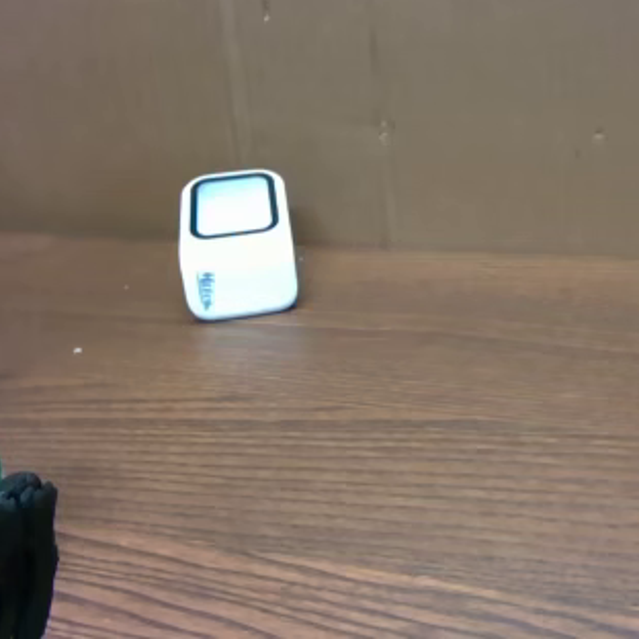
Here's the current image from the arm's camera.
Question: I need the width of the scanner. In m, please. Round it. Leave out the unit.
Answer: 0.09

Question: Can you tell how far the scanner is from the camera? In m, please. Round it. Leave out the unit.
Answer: 0.53

